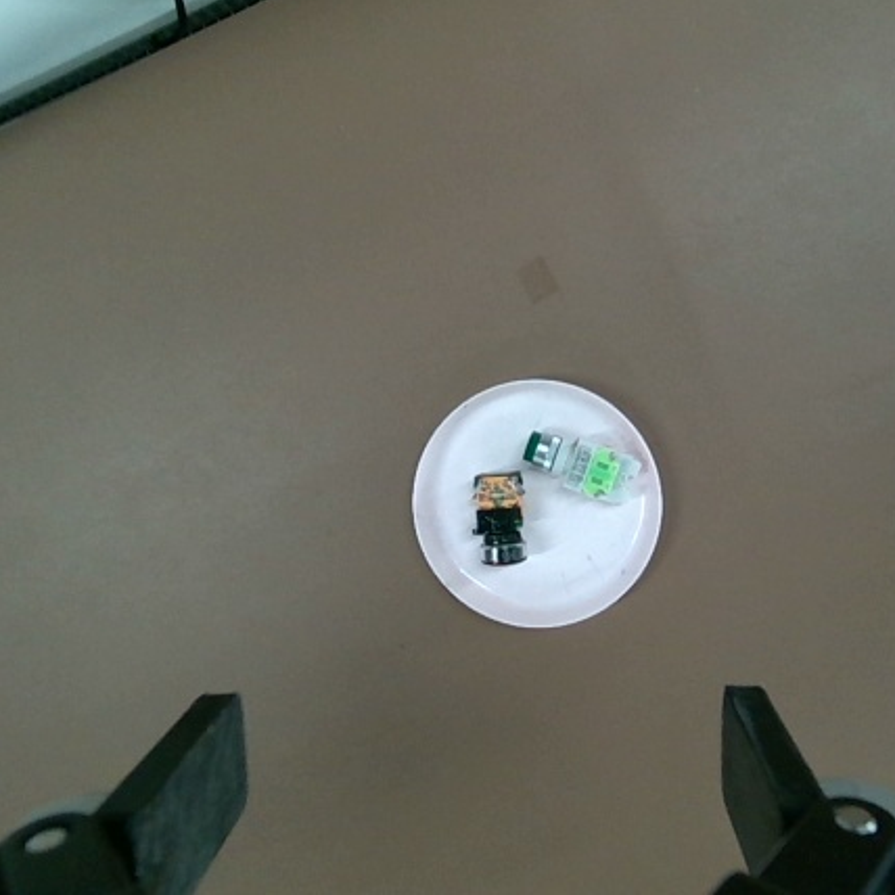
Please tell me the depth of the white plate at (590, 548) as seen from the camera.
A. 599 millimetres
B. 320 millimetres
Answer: A
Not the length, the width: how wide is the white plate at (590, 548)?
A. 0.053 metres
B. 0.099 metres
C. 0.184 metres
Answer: C
